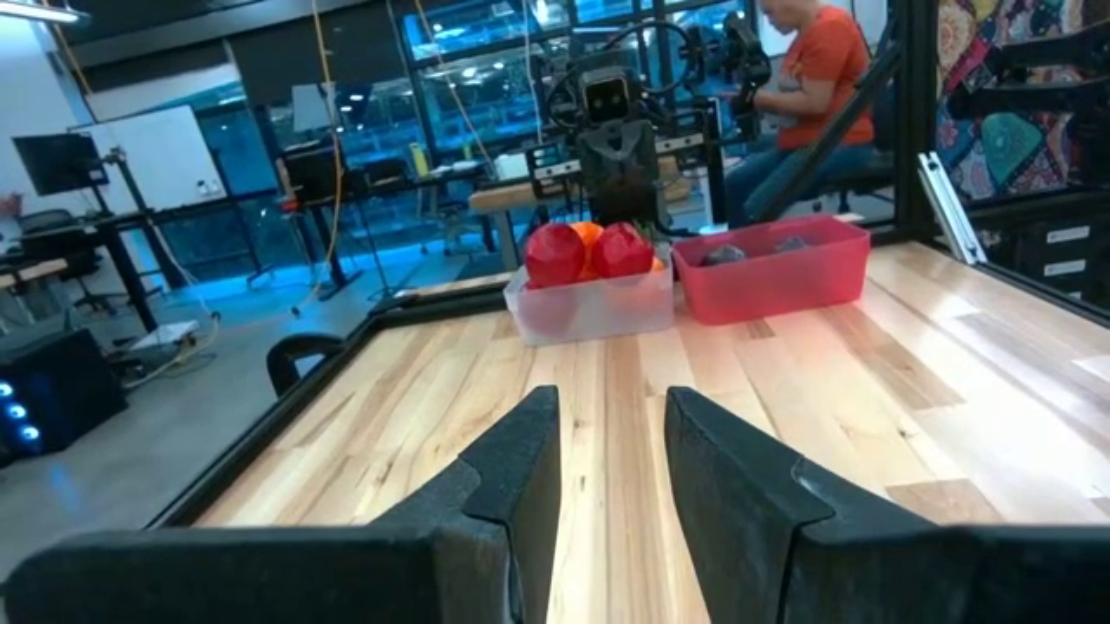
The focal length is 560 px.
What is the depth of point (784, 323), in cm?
55.9
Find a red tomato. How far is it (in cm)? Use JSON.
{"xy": [557, 248], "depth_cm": 58.0}
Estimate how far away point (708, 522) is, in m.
0.082
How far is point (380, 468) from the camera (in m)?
0.453
